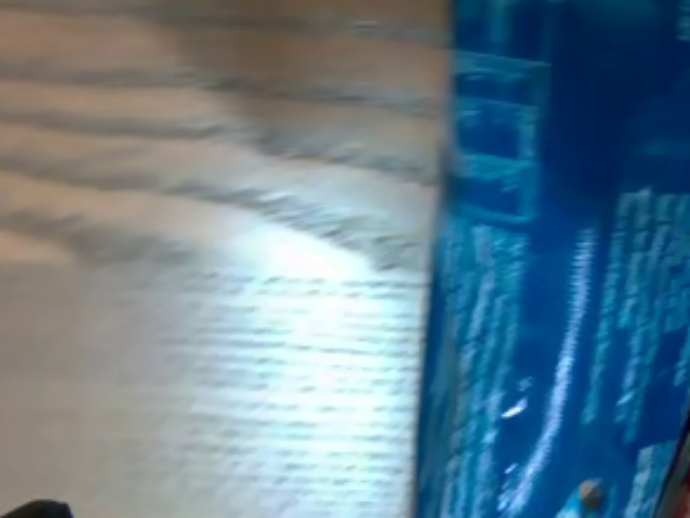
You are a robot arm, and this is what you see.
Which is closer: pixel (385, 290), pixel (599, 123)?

Pixel (599, 123)

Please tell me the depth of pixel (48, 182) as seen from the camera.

15.8 cm

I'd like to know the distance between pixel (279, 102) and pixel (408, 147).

2.6 cm

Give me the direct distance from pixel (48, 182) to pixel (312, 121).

5.5 cm

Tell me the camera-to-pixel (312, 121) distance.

14.6 cm

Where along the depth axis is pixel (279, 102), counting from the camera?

14.5 cm

